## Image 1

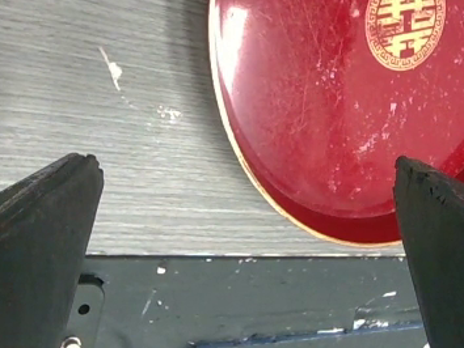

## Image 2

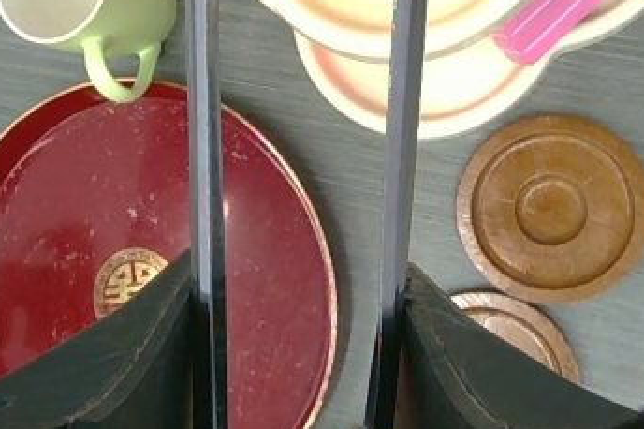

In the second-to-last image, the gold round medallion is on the right.
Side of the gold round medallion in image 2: left.
